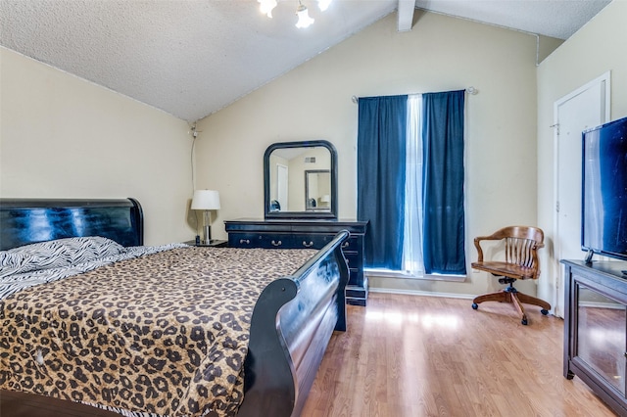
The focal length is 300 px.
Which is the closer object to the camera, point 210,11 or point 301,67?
point 210,11

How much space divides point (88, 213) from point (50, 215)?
0.98ft

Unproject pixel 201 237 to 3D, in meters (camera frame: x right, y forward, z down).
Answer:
(-1.62, 4.32, 0.42)

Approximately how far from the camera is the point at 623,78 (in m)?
2.08

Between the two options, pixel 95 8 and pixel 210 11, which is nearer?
pixel 95 8

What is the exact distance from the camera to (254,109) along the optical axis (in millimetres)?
4055

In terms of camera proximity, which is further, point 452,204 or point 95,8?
point 452,204

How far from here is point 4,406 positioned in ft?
4.94

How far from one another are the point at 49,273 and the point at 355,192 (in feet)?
9.66

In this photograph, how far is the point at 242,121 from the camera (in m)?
4.10

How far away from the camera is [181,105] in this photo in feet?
12.1

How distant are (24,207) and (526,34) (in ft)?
16.2

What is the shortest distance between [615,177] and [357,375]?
1.91 meters

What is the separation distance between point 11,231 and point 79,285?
39.5 inches

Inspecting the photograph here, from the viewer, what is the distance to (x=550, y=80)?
9.87ft

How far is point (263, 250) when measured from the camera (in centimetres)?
269

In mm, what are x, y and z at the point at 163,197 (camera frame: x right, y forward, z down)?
(-1839, 3656, -138)

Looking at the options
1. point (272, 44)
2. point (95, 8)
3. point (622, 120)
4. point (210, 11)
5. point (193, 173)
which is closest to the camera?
point (622, 120)

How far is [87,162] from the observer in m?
2.75

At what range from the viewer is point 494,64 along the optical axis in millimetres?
3350

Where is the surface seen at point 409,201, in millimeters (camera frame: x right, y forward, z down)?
(1140, 3568, -88)

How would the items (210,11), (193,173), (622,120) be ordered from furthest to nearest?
1. (193,173)
2. (210,11)
3. (622,120)

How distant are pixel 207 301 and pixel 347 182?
2.70 metres
